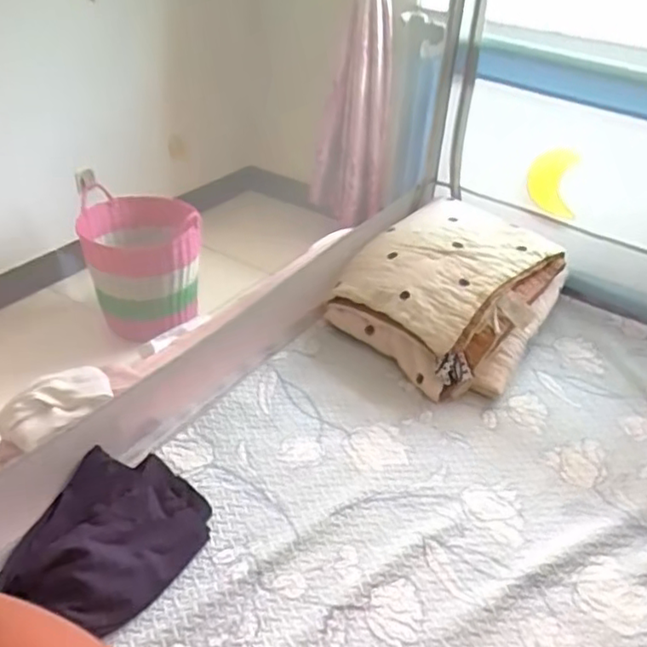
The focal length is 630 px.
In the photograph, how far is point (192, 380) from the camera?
1220 millimetres

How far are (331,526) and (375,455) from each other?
18.3 cm

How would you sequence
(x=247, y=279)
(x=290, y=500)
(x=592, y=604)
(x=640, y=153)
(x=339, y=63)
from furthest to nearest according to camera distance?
(x=247, y=279)
(x=339, y=63)
(x=640, y=153)
(x=290, y=500)
(x=592, y=604)

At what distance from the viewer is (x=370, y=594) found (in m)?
1.009

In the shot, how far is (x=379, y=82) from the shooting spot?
6.530ft

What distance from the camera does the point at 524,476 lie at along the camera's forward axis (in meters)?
1.214

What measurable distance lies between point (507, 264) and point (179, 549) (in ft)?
2.992

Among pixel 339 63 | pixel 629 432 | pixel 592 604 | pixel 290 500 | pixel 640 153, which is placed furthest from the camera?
pixel 339 63

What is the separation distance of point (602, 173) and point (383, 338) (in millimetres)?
687

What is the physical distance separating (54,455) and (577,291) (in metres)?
1.251

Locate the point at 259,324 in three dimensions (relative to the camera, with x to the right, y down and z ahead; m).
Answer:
(-0.132, 0.003, 1.304)

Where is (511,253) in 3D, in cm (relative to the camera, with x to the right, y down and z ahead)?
(42.9, -16.1, 144.7)

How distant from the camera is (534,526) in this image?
1118mm

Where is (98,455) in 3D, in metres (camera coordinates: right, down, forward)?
(-0.393, 0.230, 1.104)

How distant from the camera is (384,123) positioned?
2.035 m

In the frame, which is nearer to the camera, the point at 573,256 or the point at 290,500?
the point at 290,500

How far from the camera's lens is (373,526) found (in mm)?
1105

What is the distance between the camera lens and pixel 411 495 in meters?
1.162

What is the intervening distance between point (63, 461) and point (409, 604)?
60.3 cm

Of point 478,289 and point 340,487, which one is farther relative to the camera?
point 478,289

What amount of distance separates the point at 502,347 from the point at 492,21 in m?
0.763

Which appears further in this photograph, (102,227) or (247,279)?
(247,279)

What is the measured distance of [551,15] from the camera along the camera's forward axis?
1524mm
